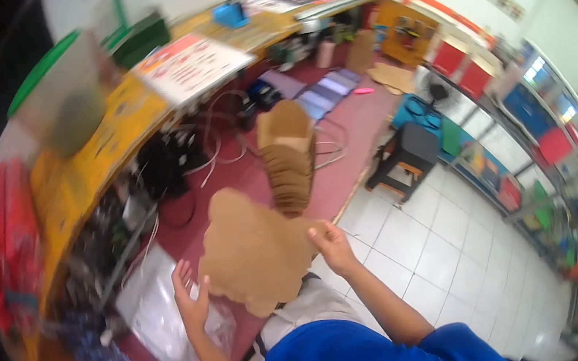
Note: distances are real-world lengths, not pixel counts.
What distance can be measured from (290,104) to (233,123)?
20.55 inches

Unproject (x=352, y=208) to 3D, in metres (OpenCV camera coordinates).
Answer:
(0.455, 0.199, 1.562)

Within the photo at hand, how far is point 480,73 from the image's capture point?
966 millimetres

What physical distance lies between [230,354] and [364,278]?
50.4cm

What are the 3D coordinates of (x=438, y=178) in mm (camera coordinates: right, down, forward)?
(1246, -33, 1591)

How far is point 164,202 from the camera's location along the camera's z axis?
72.8 cm

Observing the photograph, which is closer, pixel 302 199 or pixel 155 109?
pixel 155 109

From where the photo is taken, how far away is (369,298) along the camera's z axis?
38.7cm

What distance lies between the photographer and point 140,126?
37.7cm

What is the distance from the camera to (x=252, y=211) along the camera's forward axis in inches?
16.86

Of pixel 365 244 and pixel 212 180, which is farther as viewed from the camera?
pixel 365 244

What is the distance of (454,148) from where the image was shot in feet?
5.35

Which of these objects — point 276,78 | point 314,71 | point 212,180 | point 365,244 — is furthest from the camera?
point 365,244

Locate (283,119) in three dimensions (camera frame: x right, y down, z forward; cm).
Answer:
(-1.3, -12.3, 44.6)

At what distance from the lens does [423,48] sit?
1.10 m

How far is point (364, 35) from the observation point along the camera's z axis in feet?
3.19

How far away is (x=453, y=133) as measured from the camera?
1.66 metres

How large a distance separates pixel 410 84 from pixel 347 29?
1.762 feet

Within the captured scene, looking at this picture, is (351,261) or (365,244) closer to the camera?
(351,261)

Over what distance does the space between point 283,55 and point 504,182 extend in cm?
225.6

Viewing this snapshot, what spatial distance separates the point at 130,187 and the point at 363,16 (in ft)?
5.23

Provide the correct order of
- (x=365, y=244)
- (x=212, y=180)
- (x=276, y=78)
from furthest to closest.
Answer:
1. (x=365, y=244)
2. (x=276, y=78)
3. (x=212, y=180)

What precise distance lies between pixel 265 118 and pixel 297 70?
33.54 inches
